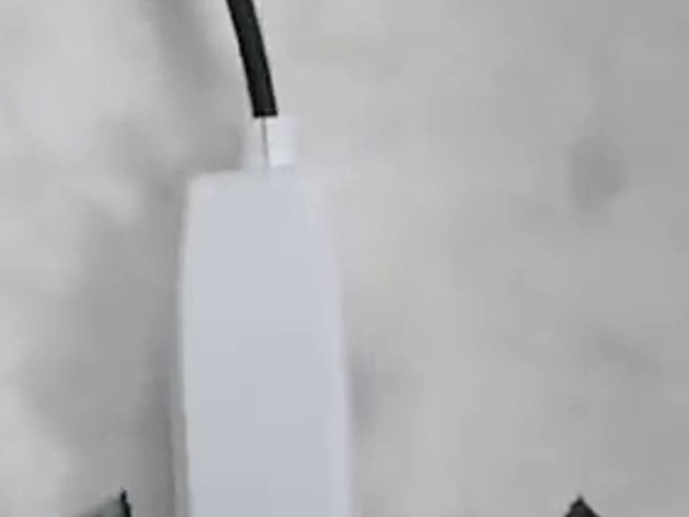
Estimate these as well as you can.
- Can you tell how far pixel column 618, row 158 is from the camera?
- Approximately 16.7 centimeters
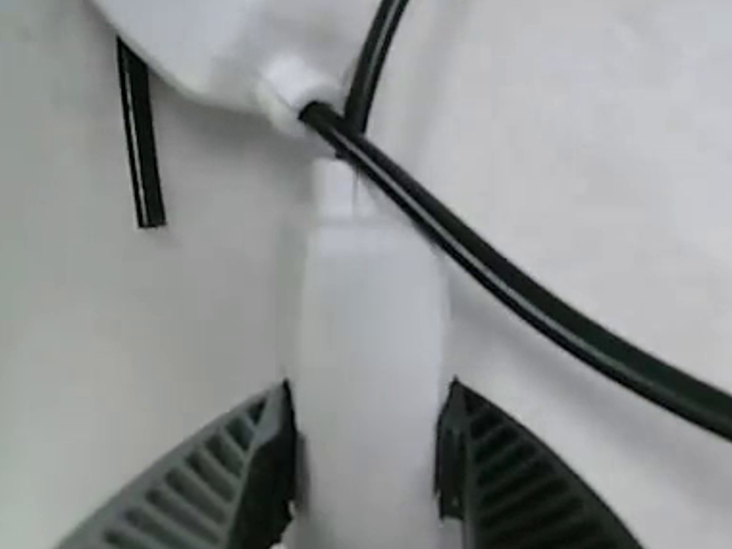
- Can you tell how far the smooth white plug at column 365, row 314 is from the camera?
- Approximately 12.1 centimeters
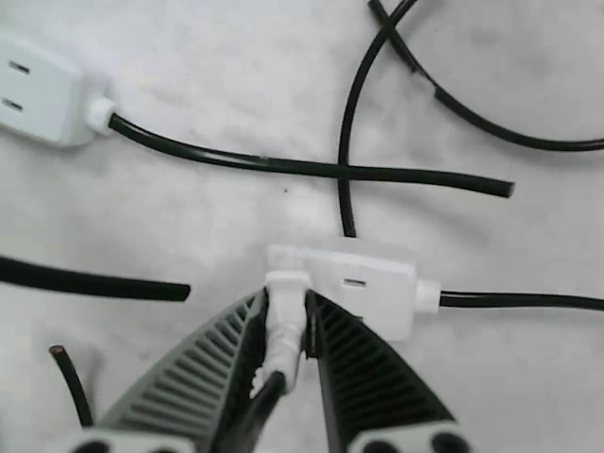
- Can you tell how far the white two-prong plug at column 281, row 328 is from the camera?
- Approximately 11.8 centimeters
